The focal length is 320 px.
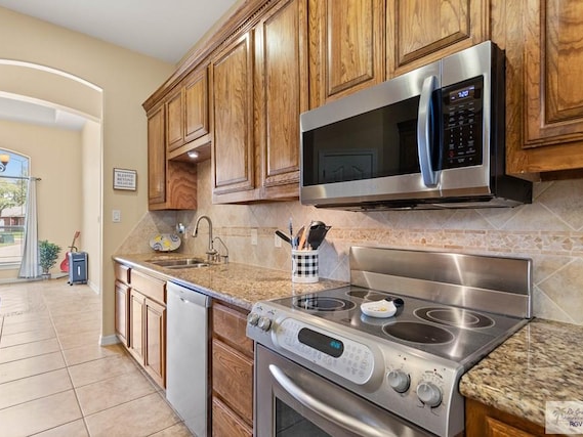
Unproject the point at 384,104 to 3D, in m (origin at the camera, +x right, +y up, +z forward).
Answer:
(0.33, 0.40, 1.13)

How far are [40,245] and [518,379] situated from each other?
25.7 feet

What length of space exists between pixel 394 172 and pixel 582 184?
22.4 inches

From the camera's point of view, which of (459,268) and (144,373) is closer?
(459,268)

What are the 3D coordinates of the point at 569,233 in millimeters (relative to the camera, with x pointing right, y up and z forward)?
(889, -49, 1026)

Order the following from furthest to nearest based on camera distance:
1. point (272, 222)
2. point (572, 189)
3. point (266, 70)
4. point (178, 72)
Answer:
point (178, 72), point (272, 222), point (266, 70), point (572, 189)

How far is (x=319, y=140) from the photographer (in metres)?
1.40

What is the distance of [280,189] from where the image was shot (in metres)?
1.72

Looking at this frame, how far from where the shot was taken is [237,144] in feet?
6.56

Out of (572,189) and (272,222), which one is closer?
(572,189)

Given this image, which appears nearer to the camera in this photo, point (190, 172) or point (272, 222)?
point (272, 222)

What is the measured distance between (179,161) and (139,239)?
3.13ft

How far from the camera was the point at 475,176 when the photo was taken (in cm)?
89

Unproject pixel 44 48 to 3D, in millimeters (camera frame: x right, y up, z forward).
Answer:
(-2154, 1485, 2834)

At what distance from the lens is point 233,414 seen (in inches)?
56.6

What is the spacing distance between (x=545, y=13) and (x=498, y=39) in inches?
4.5

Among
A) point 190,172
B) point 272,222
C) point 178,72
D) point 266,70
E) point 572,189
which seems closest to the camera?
point 572,189

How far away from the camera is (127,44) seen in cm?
320

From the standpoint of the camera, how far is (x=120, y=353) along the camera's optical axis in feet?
9.66

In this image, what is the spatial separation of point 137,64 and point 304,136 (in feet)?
9.18

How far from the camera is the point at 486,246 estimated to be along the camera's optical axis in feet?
3.96

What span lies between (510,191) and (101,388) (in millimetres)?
2758

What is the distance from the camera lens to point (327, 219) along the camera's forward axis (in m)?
1.85
